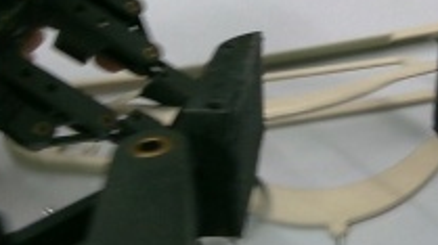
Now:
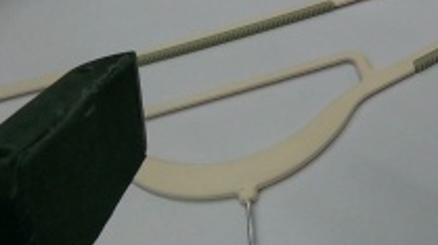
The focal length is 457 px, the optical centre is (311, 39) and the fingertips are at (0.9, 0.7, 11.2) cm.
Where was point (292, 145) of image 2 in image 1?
[383, 182]
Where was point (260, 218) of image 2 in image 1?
out of view
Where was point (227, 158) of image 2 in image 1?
[317, 185]
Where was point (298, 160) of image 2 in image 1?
[390, 199]
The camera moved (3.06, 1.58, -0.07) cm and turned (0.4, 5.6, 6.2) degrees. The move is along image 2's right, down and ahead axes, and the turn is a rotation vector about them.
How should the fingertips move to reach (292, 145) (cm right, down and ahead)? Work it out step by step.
Match in image 1: (383, 182)
Lens distortion: small
With the camera's turn undone = (383, 182) rotated by (-0.4, -5.6, -6.2) degrees = (353, 178)
Parallax in x = 353 - 292 = 61 px
Pixels from centre = 353 - 311 = 42 px
Depth = (focal length * move right - pixels from centre * move ahead) / parallax = (457 * 3.06 - 42 * (-0.07)) / 61 = (1398.42 - (-2.94)) / 61 = 1401.36 / 61 = 23.0 cm
Right of the camera = (x - centre x) * depth / focal length = (292 - 311) * 23.0 / 457 = -1.0 cm
Down from the camera = (y - centre y) * depth / focal length = (145 - 39) * 23.0 / 457 = 5.3 cm
From the fingertips = (right, down, depth) - fingertips = (-1.0, 5.3, 23.0) - (0.9, 0.7, 11.2) = (-1.9, 4.6, 11.8) cm
Between the fingers? no
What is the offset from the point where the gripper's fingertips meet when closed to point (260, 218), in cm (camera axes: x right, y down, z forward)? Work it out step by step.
Match in image 1: out of view, so can't triangulate
Depth by eye ≈ 20.1 cm
Right of the camera = (x - centre x) * depth / focal length = (260 - 311) * 20.1 / 457 = -2.2 cm
Down from the camera = (y - centre y) * depth / focal length = (218 - 39) * 20.1 / 457 = 7.9 cm
From the fingertips = (right, down, depth) - fingertips = (-2.2, 7.9, 20.1) - (0.9, 0.7, 11.2) = (-3.1, 7.2, 8.9) cm
Between the fingers? no
